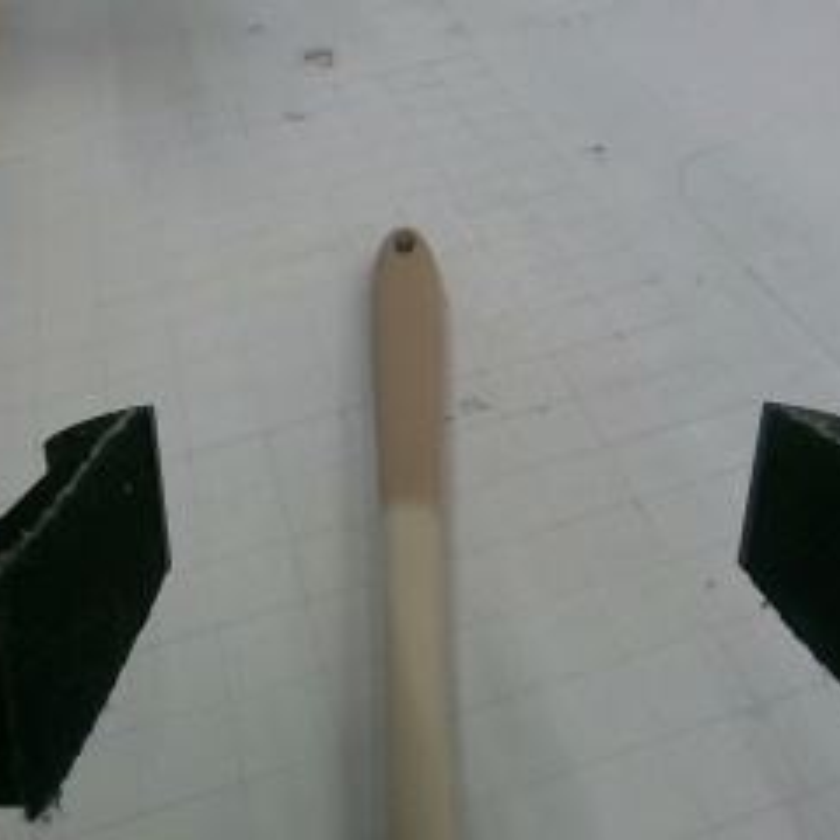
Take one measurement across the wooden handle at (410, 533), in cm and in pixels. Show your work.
Real span ≈ 1.6 cm
Edge pixels: (384, 534), (443, 533)
Apparent span = √((443 - 384)² + (534 - 533)²) = 59 px
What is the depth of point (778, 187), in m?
0.289
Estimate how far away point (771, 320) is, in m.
0.247
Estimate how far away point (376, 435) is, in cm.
23.0
